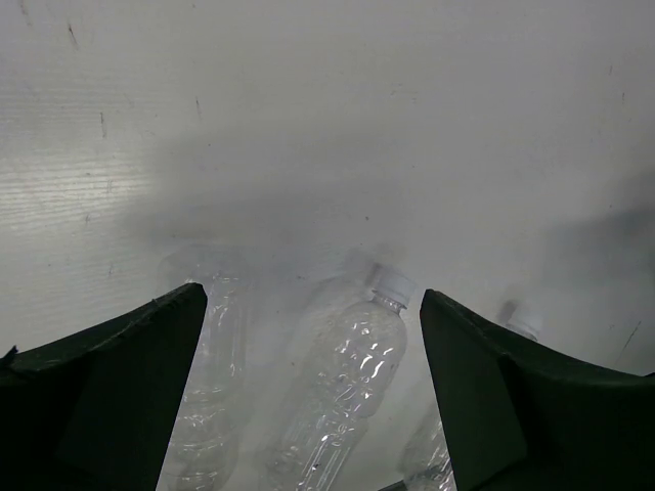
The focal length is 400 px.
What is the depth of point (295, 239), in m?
0.33
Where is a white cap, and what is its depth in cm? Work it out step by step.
Position in the image: (396, 286)
Opposite edges: (388, 298), (401, 274)
Apparent size = √((401 − 388)² + (298 − 274)²) = 27 px
True size ≈ 2.4 cm
Distance from the camera = focal length × true size ÷ apparent size = 400 × 2.4 ÷ 27 = 35.6 cm
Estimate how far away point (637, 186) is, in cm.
47.1
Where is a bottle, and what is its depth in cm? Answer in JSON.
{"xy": [351, 362], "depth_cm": 36.5}
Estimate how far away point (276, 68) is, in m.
0.30
